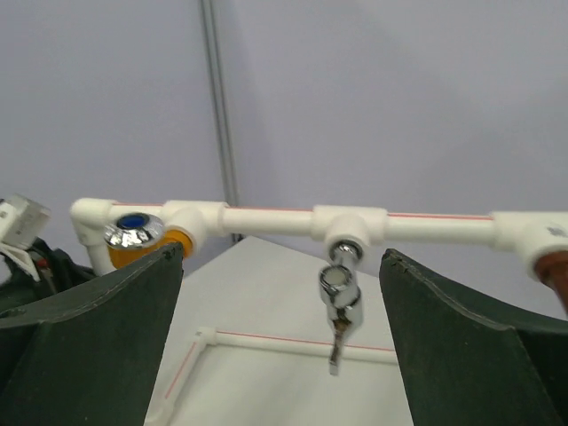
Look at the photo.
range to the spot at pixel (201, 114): 89.5 cm
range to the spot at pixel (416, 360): 10.7 cm
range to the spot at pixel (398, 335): 12.4 cm
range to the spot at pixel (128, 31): 70.4 cm
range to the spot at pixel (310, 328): 70.7 cm
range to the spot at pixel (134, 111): 75.2 cm
